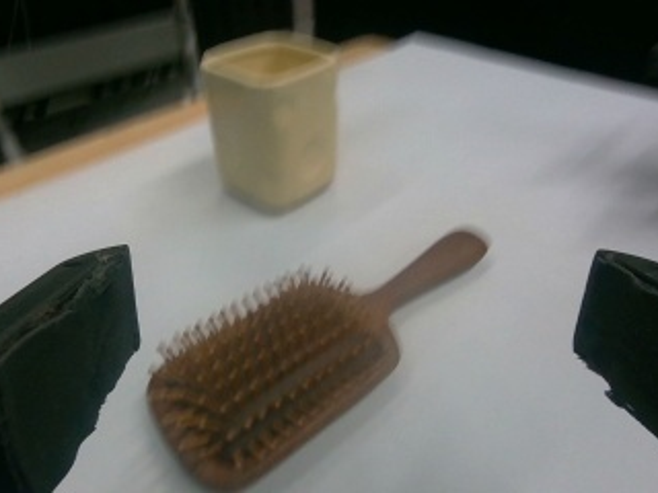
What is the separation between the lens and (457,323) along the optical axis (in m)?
0.281

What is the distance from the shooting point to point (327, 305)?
26.4 cm

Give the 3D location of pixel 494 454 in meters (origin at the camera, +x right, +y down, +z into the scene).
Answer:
(0.081, 0.102, 0.220)

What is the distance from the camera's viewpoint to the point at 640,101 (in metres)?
0.523

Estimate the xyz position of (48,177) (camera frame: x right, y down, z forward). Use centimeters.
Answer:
(-28.2, -6.9, 43.7)

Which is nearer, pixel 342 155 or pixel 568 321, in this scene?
pixel 568 321

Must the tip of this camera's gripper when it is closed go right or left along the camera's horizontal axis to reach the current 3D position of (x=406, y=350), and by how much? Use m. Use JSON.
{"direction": "right", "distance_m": 0.039}

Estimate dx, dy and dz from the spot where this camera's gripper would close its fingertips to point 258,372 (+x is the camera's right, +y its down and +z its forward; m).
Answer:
(-0.042, 0.061, 0.110)

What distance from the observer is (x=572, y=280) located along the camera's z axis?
309 millimetres

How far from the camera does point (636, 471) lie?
21.5cm

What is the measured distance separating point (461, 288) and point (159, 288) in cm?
20.5

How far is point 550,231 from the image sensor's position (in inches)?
13.75

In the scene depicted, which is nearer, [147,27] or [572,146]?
[572,146]

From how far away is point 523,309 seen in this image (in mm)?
290

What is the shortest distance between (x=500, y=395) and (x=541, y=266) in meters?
0.116

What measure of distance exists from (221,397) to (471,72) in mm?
542

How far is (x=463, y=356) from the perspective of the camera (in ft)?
0.859

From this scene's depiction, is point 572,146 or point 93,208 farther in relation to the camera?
point 572,146

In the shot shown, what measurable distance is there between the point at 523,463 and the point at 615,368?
0.163 metres

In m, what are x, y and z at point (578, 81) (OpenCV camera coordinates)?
(0.316, -0.210, 0.573)

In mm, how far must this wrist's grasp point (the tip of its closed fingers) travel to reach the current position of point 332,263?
210

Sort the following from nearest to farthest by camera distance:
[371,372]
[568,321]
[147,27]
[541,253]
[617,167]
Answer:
[371,372] < [568,321] < [541,253] < [617,167] < [147,27]

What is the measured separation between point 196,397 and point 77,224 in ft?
0.723

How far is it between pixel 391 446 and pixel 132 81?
7.717 feet

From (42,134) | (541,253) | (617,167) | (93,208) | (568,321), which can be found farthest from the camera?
(42,134)

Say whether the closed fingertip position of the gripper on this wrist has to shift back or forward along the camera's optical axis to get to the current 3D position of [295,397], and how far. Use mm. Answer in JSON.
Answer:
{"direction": "forward", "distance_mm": 105}

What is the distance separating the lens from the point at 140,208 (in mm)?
371
